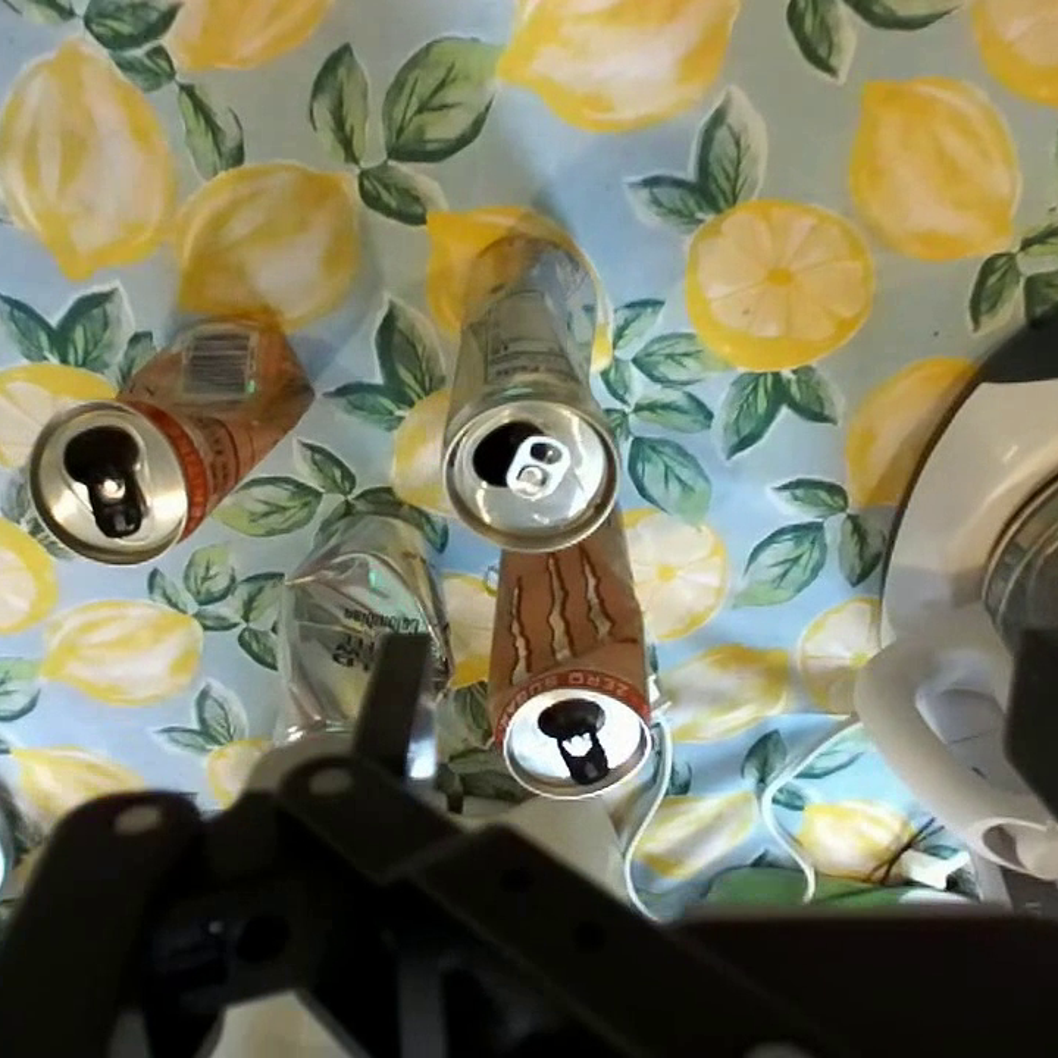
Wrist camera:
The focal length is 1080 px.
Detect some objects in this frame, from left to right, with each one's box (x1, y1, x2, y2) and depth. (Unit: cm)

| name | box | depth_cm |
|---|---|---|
| orange aluminum can | [28, 323, 313, 564] | 34.1 |
| silver aluminum can | [276, 516, 453, 779] | 47.5 |
| silver aluminum can | [444, 235, 619, 553] | 32.2 |
| orange aluminum can | [488, 510, 649, 798] | 38.4 |

